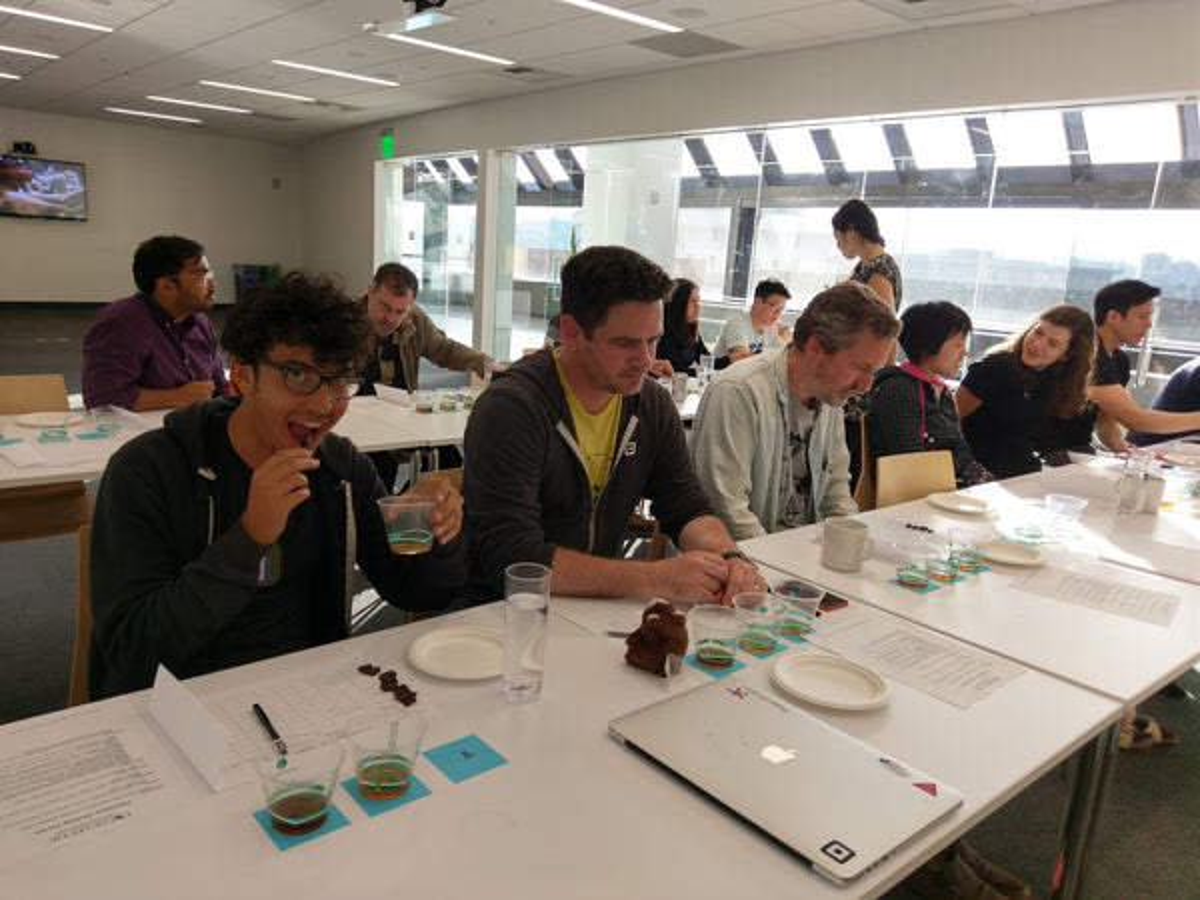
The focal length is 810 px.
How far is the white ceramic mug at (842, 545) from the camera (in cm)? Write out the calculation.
Edges: (845, 516), (845, 573)
Physical span across the view ~ 14.1 cm
Span in the image = 573 - 516 = 57 px
Distance from the camera = focal length * physical span / span in the image = 810 * 14.1 / 57 = 200.4 cm
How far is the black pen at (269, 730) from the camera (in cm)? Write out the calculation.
Edges: (254, 703), (285, 756)
Physical span across the view ~ 8.6 cm
Span in the image = sqrt((285 - 254)**2 + (756 - 703)**2) = 61 px
Distance from the camera = focal length * physical span / span in the image = 810 * 8.6 / 61 = 114.2 cm
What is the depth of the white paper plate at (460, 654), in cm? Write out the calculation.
Edges: (406, 654), (503, 654)
Physical span across the view ~ 16.9 cm
Span in the image = 503 - 406 = 97 px
Distance from the camera = focal length * physical span / span in the image = 810 * 16.9 / 97 = 141.1 cm
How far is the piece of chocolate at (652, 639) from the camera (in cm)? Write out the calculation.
Edges: (659, 600), (659, 677)
Physical span across the view ~ 13.3 cm
Span in the image = 677 - 600 = 77 px
Distance from the camera = focal length * physical span / span in the image = 810 * 13.3 / 77 = 139.9 cm
